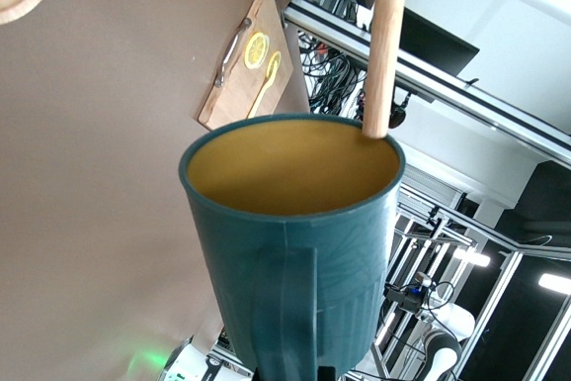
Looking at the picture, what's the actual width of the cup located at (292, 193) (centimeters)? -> Approximately 6.5cm.
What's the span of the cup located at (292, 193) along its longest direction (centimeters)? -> Approximately 10.6cm.
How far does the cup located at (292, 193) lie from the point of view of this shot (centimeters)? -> Approximately 17.0cm.
